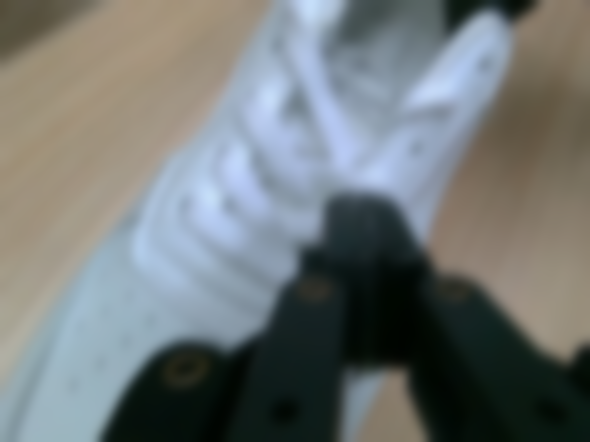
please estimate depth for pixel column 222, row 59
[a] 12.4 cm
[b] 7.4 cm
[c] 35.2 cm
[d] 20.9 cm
d
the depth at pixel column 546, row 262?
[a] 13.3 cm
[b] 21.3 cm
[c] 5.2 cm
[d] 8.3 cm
b
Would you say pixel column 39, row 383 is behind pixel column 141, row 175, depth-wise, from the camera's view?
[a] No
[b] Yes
a
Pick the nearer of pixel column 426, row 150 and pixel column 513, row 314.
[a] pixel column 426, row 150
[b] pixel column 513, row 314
a
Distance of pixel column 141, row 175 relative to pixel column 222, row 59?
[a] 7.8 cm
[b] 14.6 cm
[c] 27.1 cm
a
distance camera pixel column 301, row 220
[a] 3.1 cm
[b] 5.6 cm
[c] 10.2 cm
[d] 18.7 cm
c
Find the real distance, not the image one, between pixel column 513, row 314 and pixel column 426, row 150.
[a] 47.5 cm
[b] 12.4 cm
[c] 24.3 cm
b
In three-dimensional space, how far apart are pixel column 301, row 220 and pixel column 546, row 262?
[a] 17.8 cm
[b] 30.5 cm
a
